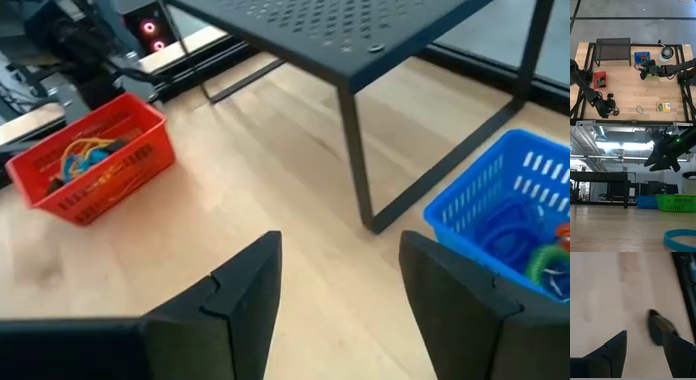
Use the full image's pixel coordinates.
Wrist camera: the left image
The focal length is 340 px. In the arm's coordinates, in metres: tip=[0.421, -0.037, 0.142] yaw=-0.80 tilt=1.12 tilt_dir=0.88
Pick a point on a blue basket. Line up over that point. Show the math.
Blue basket: pixel (548, 228)
Going straight down, the gripper lands at: (381, 376)
Gap right in the picture ≈ 0.135 m
Gap up in the picture ≈ 0.089 m
Picture right, in the arm's axes = (cos(yaw), sin(yaw)) = (cos(-0.80), sin(-0.80)) = (0.697, -0.717)
Picture up, in the arm's axes = (-sin(yaw), cos(yaw)) = (0.717, 0.697)
Move = gap right * picture right + gap up * picture up = 0.135 * (0.697, -0.717) + 0.089 * (0.717, 0.697) = (0.158, -0.035) m
New position = tip + move = (0.421, -0.037) + (0.158, -0.035) = (0.579, -0.072) m
Distance to move = sqrt(0.158^2 + (-0.035)^2) = 0.162 m
Lined up before the move (within 0.02 m)? 0.162 >= 0.02, so no
